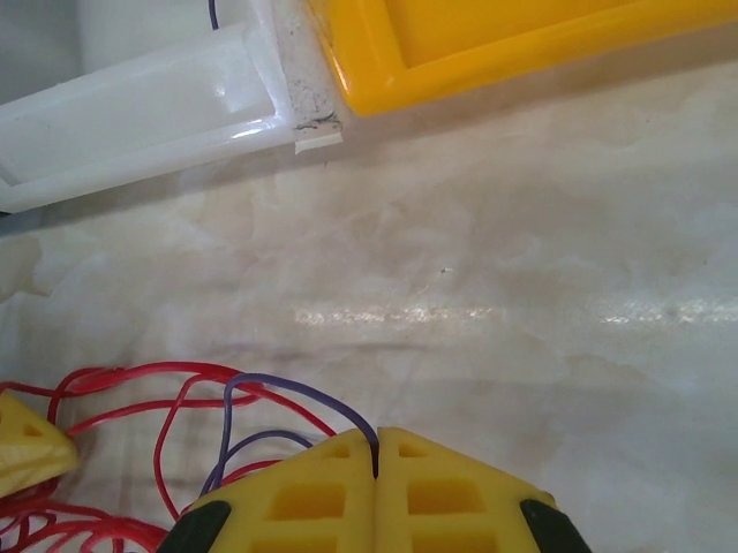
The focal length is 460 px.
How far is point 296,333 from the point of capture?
14.3 cm

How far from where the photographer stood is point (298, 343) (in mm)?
142

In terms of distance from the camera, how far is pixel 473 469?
2.86 inches

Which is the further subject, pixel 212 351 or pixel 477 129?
pixel 212 351

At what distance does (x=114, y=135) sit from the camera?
12.0 centimetres

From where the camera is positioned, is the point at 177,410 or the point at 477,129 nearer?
the point at 477,129

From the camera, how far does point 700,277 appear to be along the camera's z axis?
109 mm

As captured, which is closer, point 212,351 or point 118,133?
point 118,133

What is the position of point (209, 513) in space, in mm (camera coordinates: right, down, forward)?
(-22, 31, 61)

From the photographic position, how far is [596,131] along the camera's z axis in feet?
0.38

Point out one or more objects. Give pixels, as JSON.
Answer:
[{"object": "purple cable", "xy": [311, 389]}]

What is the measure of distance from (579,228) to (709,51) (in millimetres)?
51

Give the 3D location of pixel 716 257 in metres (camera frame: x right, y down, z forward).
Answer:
(0.084, -0.006, 0.108)

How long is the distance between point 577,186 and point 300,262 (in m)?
0.08

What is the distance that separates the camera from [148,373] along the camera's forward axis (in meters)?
0.16

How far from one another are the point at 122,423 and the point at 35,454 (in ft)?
0.09

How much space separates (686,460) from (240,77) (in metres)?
0.14

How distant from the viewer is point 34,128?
122mm
